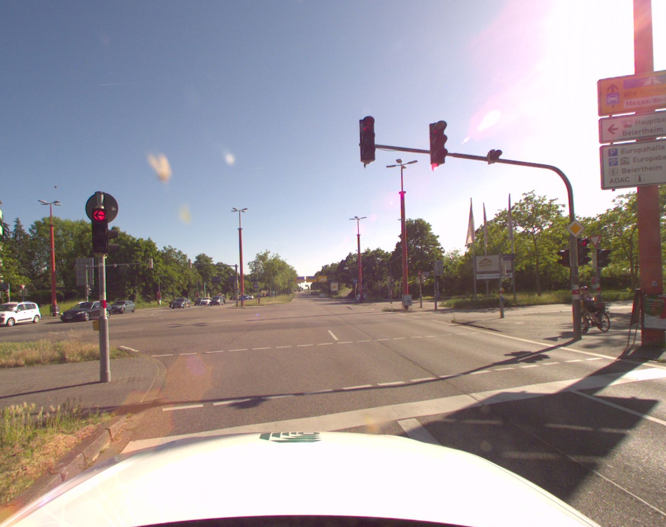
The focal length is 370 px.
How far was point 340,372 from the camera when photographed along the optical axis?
23.3 ft

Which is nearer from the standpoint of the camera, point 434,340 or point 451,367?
point 451,367

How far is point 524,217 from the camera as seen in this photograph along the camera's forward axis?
39222 mm

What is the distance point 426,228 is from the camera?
220ft

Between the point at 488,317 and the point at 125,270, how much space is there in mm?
58370

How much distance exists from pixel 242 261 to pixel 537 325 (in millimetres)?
37078

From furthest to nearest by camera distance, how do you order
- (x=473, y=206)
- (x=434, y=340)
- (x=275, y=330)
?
(x=473, y=206)
(x=275, y=330)
(x=434, y=340)

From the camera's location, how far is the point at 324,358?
28.9 ft

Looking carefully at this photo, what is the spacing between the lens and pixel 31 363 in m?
7.97

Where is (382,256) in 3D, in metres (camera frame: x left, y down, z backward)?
(-9.17, -1.06, -74.91)

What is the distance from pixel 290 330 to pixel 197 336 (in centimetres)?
400

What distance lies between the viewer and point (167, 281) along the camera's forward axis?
234 ft

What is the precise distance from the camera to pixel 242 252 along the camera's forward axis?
4733 centimetres

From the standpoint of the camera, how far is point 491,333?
557 inches

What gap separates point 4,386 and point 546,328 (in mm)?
17133

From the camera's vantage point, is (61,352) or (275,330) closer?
(61,352)

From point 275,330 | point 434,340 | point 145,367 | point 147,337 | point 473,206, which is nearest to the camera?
point 145,367

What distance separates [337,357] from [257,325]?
31.4 ft

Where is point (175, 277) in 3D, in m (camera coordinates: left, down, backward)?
(33.18, 2.96, -73.14)

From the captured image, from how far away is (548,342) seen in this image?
11592 mm

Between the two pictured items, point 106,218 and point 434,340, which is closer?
point 106,218

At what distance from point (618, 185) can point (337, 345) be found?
335 inches

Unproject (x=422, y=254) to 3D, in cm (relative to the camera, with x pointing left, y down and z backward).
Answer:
(-1451, -120, -6473)
